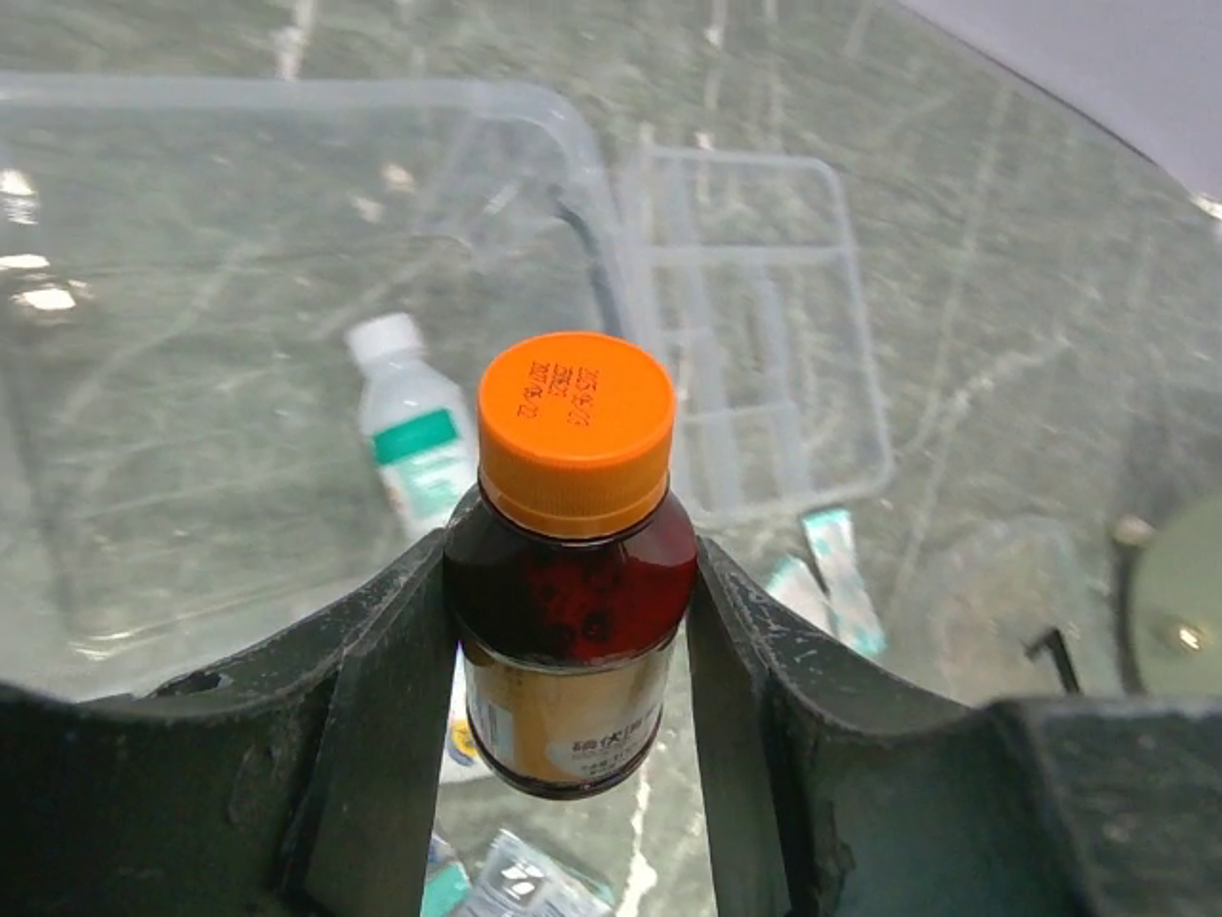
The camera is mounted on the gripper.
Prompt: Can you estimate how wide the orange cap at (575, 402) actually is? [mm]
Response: 27

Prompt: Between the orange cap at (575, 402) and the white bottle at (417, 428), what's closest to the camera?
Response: orange cap

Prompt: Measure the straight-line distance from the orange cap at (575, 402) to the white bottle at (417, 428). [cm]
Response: 20.7

